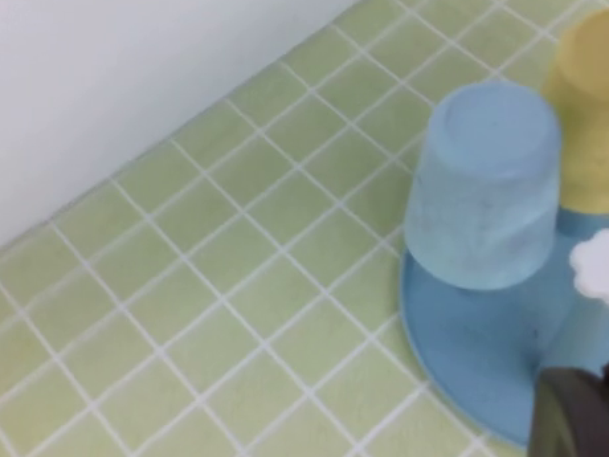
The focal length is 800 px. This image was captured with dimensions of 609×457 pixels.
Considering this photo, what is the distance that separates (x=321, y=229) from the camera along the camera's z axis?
21.68 inches

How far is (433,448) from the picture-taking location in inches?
17.92

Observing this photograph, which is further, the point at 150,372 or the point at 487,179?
the point at 150,372

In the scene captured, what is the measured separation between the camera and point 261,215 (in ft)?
1.847

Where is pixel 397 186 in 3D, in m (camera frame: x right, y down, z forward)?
(0.065, -0.030, 0.562)

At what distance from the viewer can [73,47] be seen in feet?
1.554

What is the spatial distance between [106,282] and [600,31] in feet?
1.118

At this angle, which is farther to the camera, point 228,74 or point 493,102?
point 228,74

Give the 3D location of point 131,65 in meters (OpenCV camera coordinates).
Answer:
(-0.112, -0.105, 0.516)

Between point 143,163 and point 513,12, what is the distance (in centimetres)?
31.8

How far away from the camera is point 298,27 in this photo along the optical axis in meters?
0.604

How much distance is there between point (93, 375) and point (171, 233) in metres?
0.113

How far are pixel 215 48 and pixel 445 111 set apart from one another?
23.4 cm

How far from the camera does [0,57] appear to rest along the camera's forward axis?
445mm

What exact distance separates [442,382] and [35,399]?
25.0cm

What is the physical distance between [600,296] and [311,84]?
340 mm

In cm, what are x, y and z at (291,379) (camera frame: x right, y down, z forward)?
(-0.8, 9.3, 49.1)

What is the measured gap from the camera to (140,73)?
0.526 m

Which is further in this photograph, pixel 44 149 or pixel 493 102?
pixel 44 149

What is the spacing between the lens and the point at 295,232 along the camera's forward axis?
55.2cm

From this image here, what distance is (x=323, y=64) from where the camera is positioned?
2.089 ft
